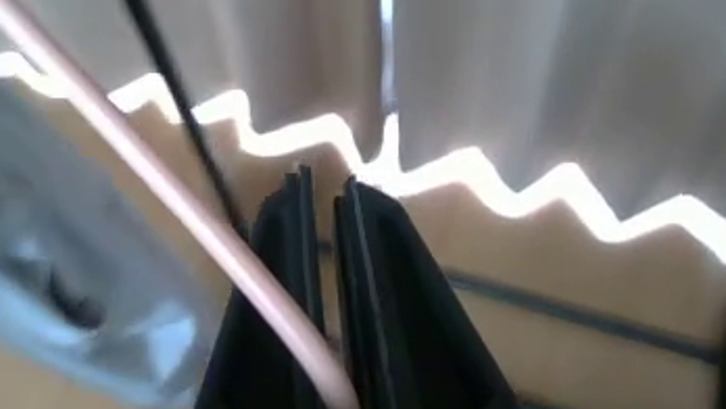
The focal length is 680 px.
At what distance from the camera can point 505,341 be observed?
1.080 meters

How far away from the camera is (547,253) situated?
113.3 centimetres

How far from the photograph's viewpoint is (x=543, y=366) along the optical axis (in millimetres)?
1061

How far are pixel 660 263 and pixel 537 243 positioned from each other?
7.29 inches

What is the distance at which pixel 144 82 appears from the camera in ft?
3.946

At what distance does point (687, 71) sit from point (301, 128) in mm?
572

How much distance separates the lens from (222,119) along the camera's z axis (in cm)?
118.3

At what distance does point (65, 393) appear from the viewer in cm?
104.6

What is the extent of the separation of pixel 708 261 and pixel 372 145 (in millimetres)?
548

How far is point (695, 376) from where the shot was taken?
103.6 cm

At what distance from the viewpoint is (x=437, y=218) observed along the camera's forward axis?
3.812 feet

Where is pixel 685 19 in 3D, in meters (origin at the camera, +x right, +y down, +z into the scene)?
(0.354, -0.205, 0.809)

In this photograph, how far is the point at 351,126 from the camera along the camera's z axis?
3.610 feet

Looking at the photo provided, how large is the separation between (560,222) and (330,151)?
1.306ft

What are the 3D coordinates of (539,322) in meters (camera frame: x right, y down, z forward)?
(0.270, 0.185, 1.090)

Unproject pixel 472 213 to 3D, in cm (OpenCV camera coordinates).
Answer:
(17.7, 1.7, 116.3)

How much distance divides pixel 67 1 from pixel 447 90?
0.587 m

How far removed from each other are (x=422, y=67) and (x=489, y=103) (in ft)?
0.398
